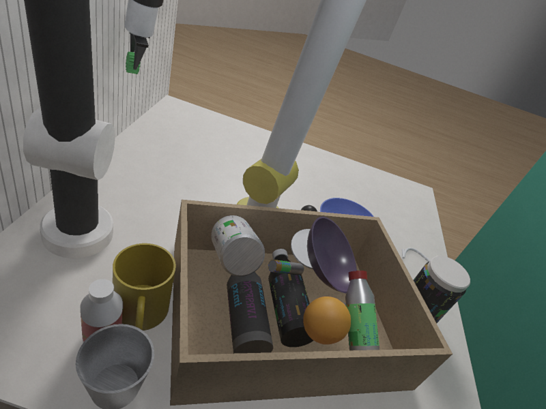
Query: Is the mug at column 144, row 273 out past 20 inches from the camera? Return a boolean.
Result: True
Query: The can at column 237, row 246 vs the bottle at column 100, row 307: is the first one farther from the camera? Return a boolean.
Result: True
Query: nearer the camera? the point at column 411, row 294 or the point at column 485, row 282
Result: point at column 411, row 294
